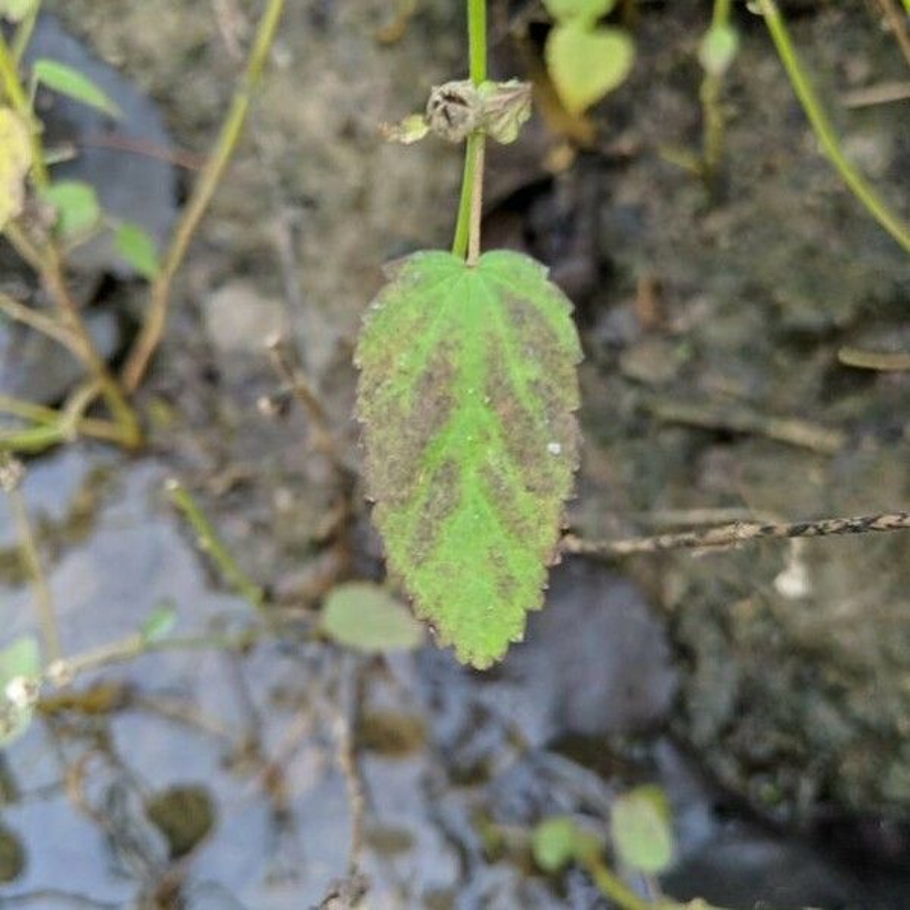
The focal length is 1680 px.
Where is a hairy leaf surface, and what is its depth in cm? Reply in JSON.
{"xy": [469, 437], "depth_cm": 16.1}
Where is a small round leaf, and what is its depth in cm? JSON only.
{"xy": [643, 830], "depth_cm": 20.5}
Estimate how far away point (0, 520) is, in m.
0.223
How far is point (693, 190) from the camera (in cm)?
21.1
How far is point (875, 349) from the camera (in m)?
0.200
